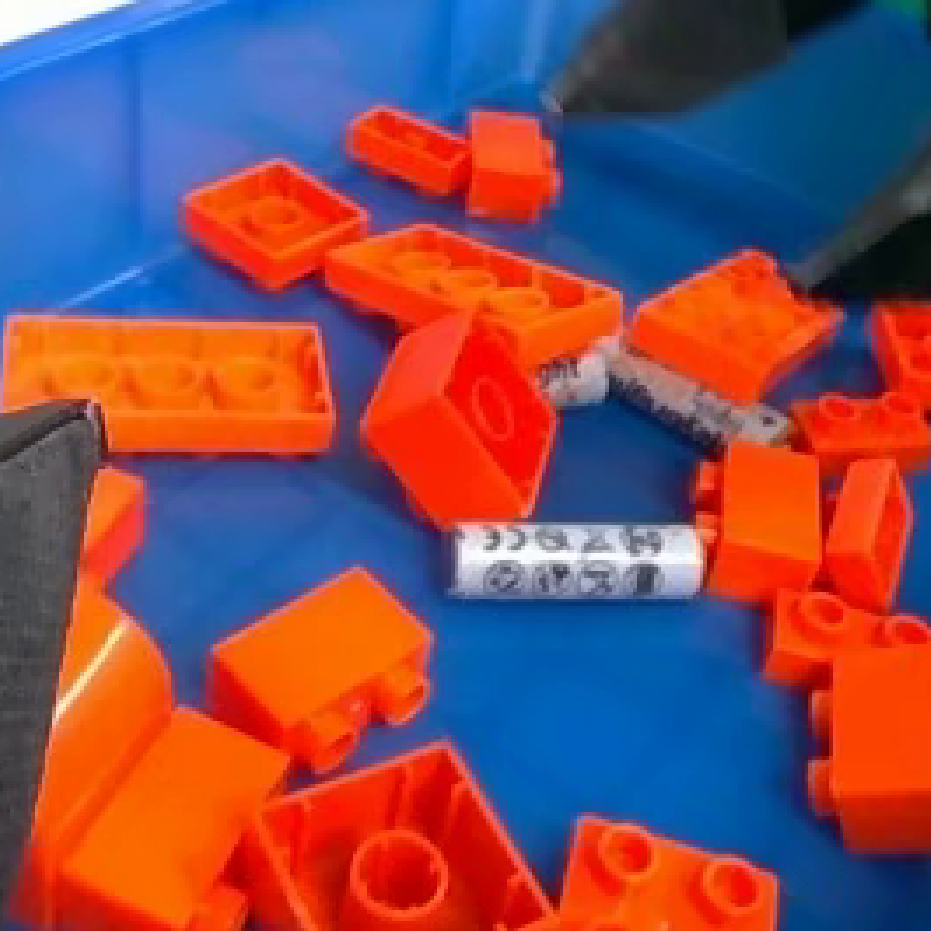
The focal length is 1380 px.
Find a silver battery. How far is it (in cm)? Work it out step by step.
Pixel: (502, 561)
Edge pixels: (449, 561), (705, 561)
Size in the image = 705 - 449 = 256 px
True size ~ 4.6 cm
Distance from the camera = focal length * true size / size in the image = 1380 * 4.6 / 256 = 24.8 cm
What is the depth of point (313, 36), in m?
0.33
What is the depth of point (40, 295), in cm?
28.5
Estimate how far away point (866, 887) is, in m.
0.21
